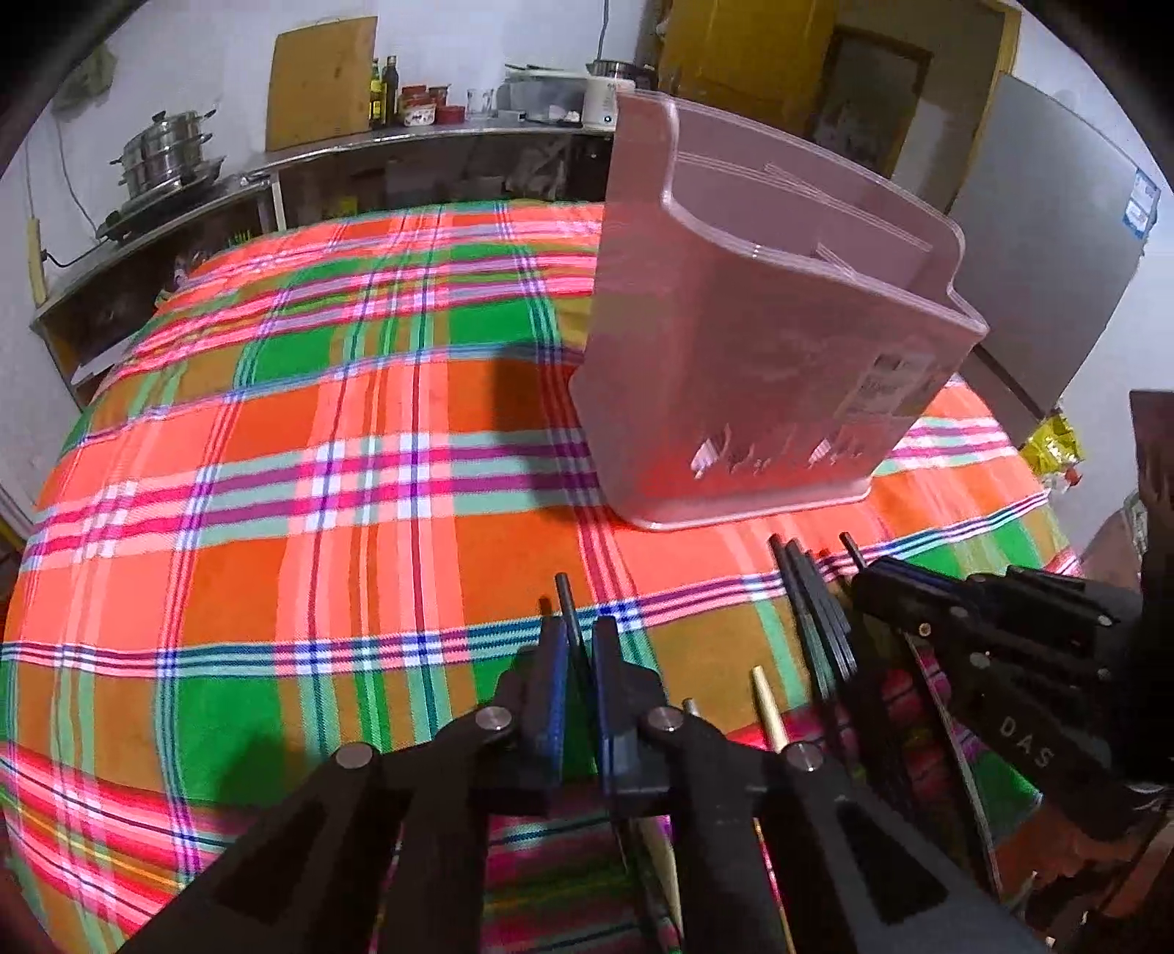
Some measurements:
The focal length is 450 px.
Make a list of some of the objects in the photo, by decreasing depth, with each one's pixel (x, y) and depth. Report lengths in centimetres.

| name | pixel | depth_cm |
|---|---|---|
| beige chopstick | [771, 722] | 12.8 |
| beige chopstick | [657, 843] | 10.4 |
| pink plastic container | [773, 314] | 9.9 |

